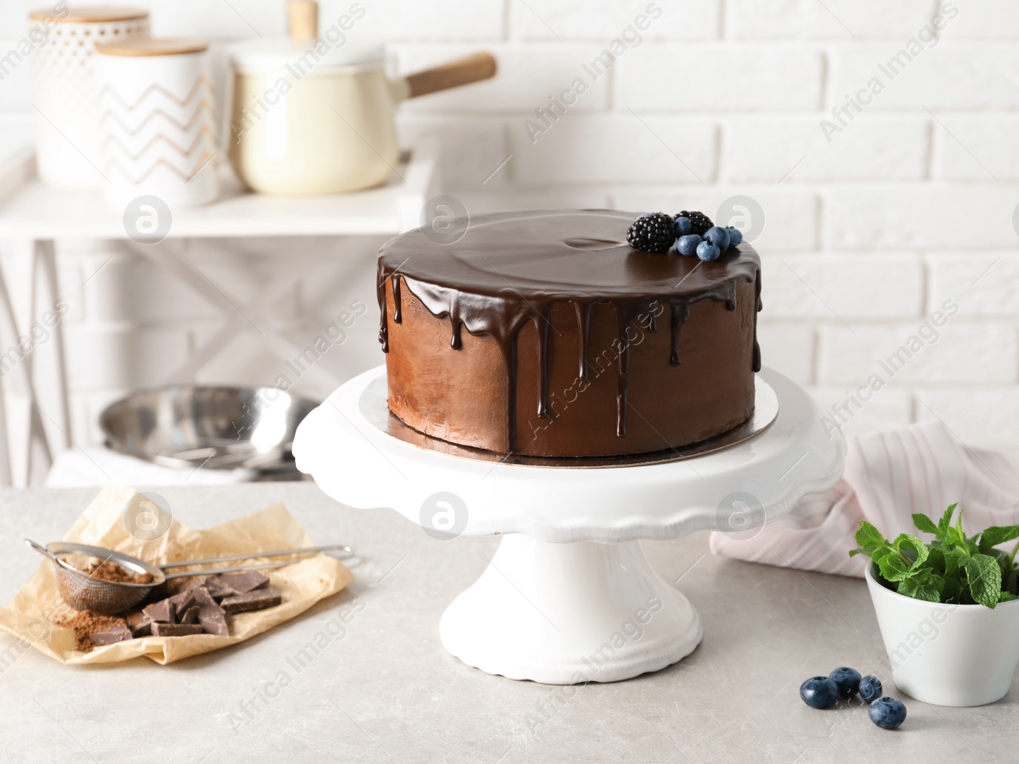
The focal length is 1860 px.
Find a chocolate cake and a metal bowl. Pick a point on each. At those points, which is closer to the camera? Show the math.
Chocolate cake: pixel (567, 337), depth ≈ 99.2 cm
Metal bowl: pixel (207, 427), depth ≈ 165.4 cm
Depths: 99.2 < 165.4
Closer: chocolate cake
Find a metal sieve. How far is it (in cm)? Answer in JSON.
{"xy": [134, 593], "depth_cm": 109.9}
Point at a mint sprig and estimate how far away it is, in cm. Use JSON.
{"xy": [964, 558], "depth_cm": 100.9}
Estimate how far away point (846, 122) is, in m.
1.725
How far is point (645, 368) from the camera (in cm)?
100.4
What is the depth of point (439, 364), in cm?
102.7
